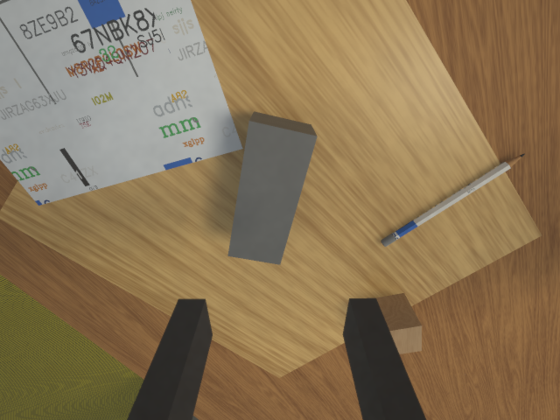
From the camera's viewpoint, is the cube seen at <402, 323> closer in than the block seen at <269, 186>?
no
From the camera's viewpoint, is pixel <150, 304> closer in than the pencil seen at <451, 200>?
no
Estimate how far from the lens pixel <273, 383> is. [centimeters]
41.4 cm, roughly.
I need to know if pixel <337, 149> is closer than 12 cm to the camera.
no
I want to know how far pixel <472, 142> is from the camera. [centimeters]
22.6 cm, roughly.
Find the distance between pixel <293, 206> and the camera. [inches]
Close to 8.3 in.
